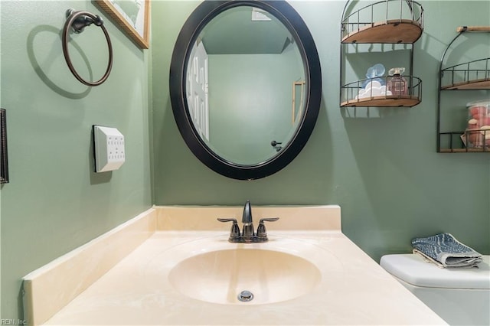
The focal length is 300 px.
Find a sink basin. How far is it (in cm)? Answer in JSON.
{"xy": [245, 275], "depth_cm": 96.8}
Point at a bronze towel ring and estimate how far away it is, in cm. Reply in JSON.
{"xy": [77, 28], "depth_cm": 69.9}
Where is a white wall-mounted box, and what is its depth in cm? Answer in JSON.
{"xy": [108, 148], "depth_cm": 78.6}
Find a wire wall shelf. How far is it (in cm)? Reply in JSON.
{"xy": [381, 93], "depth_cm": 99.7}
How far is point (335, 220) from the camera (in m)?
1.09
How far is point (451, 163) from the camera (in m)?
1.11
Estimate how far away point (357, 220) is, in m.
1.12
